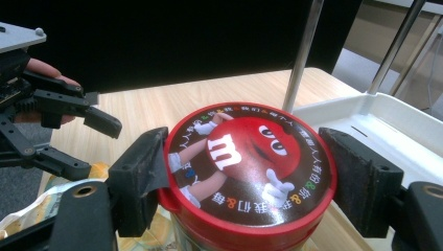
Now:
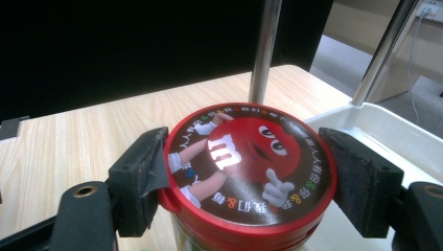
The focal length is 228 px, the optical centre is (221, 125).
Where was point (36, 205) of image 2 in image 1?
[121, 149]
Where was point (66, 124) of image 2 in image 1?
[132, 99]
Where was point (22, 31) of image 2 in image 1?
[92, 27]
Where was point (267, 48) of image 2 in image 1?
[310, 38]
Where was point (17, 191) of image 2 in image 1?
[106, 140]
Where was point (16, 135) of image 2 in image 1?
[97, 103]
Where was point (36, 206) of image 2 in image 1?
[121, 150]
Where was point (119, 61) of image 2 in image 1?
[162, 57]
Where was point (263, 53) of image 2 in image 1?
[307, 41]
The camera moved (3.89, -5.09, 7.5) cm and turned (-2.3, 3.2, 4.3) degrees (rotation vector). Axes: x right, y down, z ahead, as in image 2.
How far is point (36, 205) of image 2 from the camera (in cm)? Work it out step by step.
Match in image 1: (121, 149)
Lens distortion: small
Without the rotation = (121, 149) rotated by (2.3, -3.2, -4.3) degrees = (108, 148)
Parallax in x = 108 - 36 = 72 px
Pixels from centre = 108 - 221 = -113 px
Depth = (focal length · move right - pixels from centre · move ahead) / parallax = (228 · 3.89 - (-113) · 7.5) / 72 = (886.92 - (-847.5)) / 72 = 1734.42 / 72 = 24.1 cm
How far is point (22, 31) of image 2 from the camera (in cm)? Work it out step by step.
Match in image 1: (92, 27)
Lens distortion: small
Without the rotation = (92, 27) rotated by (2.3, -3.2, -4.3) degrees = (64, 23)
Parallax in x = 64 - 22 = 42 px
Pixels from centre = 64 - 221 = -157 px
Depth = (focal length · move right - pixels from centre · move ahead) / parallax = (228 · 3.89 - (-157) · 7.5) / 42 = (886.92 - (-1177.5)) / 42 = 2064.42 / 42 = 49.2 cm
